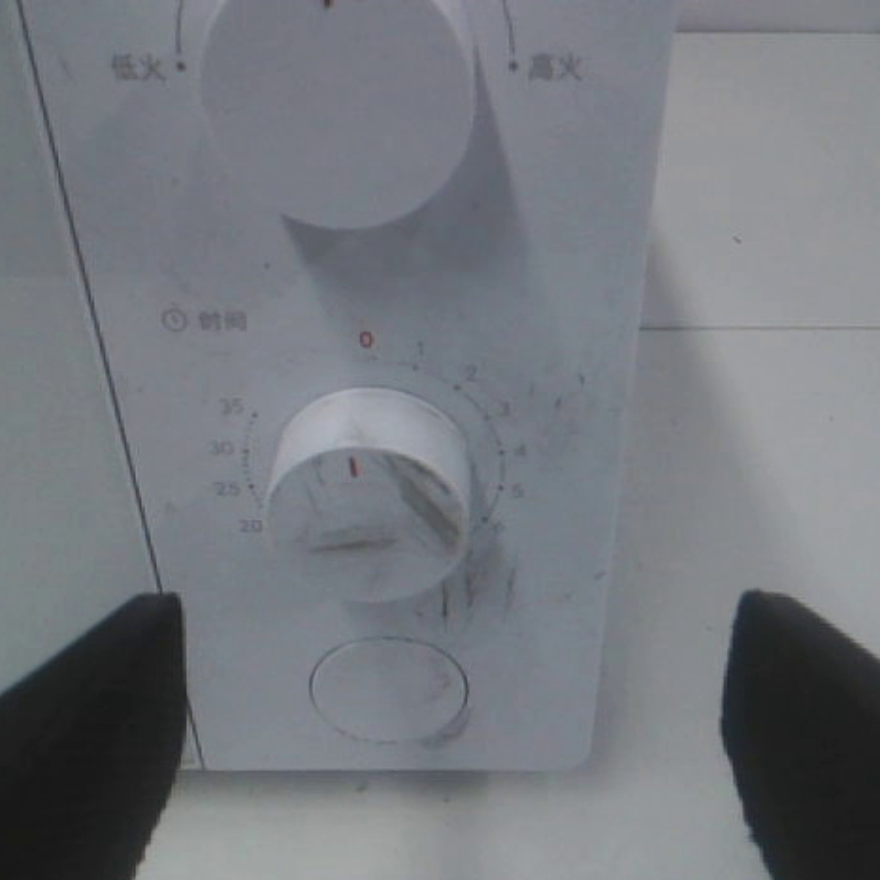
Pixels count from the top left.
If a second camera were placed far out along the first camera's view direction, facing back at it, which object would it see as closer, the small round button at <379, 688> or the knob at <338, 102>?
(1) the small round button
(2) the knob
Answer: 1
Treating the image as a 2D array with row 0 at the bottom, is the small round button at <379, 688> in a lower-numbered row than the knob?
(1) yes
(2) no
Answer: 1
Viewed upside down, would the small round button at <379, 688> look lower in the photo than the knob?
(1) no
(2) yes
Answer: 1
